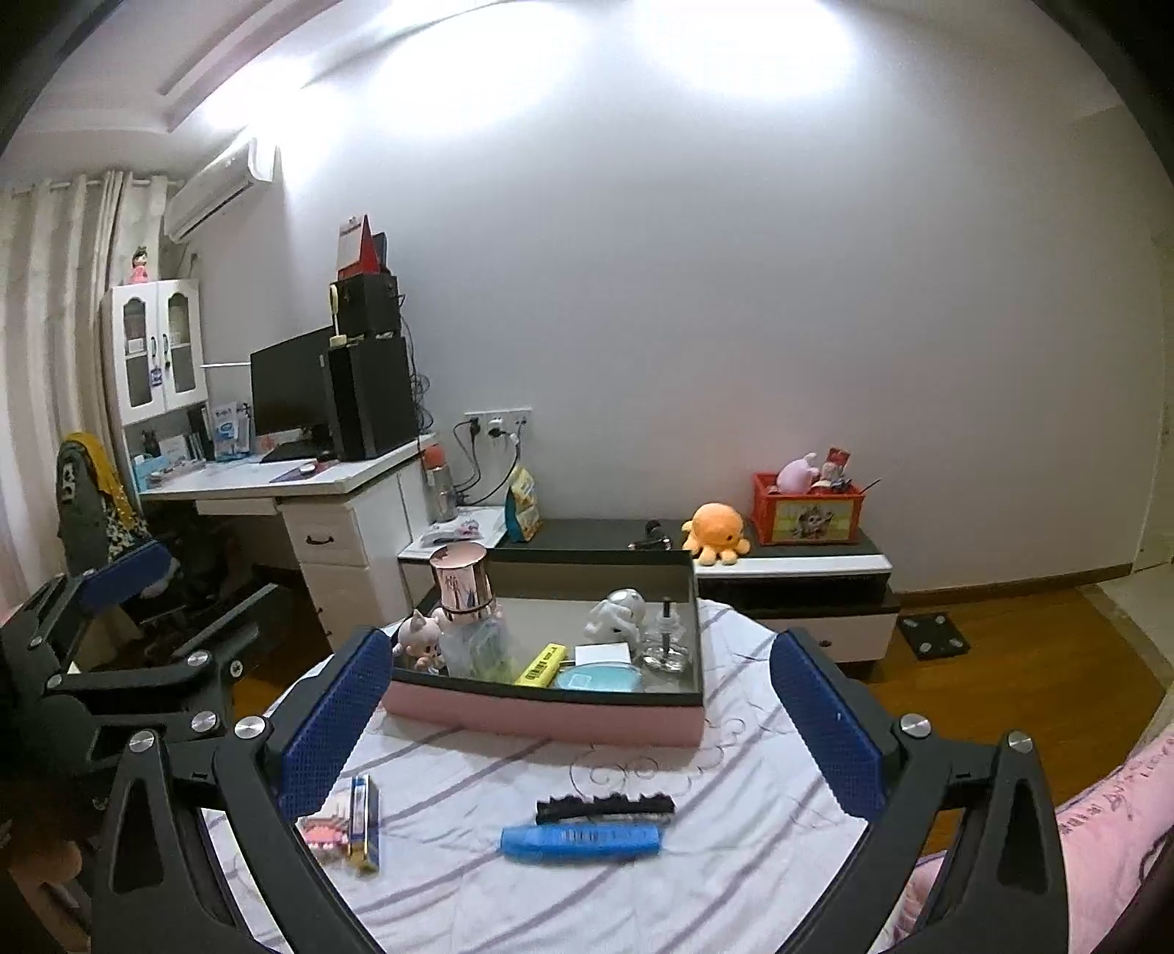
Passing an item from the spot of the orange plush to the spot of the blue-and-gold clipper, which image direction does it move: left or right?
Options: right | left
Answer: left
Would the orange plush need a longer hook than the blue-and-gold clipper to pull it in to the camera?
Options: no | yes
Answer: yes
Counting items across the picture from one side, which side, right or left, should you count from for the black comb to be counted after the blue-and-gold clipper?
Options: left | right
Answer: left
